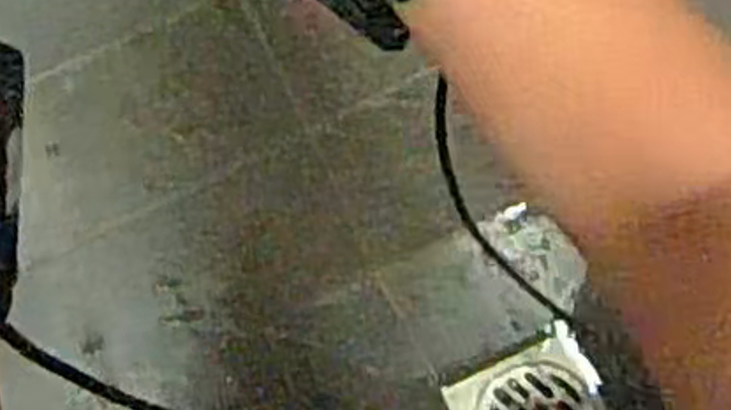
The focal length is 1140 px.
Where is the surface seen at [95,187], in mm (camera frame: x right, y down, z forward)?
(-181, -12, 769)

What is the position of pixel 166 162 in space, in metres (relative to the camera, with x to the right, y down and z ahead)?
(-0.135, -0.028, 0.775)

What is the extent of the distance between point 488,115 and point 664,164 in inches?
2.19

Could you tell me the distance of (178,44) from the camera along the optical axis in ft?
2.540

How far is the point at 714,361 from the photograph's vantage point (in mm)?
345

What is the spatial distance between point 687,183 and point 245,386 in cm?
48.1

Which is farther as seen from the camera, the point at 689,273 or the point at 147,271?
the point at 147,271

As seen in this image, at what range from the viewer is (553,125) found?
0.355m

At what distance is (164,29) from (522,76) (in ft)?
1.519

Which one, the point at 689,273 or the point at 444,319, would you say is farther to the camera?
the point at 444,319

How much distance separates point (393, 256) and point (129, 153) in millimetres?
192

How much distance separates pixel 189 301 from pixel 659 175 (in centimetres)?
47.7

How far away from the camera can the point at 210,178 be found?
776mm

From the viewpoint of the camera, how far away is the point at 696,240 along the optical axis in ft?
1.130

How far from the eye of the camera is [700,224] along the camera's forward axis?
34.3cm

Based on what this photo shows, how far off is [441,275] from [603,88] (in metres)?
0.448

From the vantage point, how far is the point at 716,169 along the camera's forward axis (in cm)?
34.1

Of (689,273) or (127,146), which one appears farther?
(127,146)

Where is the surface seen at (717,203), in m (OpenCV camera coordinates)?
(0.104, 0.000, 0.340)

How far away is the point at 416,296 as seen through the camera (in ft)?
2.587

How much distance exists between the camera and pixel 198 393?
763mm
